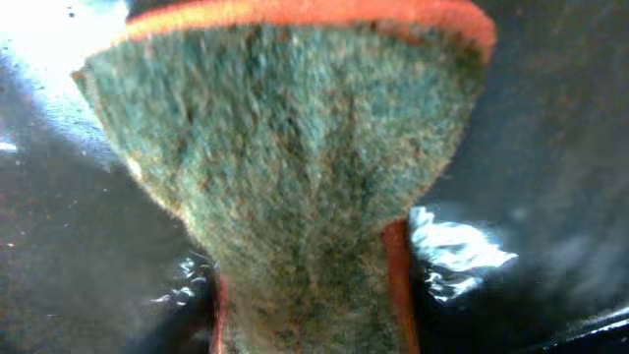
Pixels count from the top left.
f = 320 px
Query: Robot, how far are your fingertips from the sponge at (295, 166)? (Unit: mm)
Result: Around 45 mm to the sponge at (295, 166).
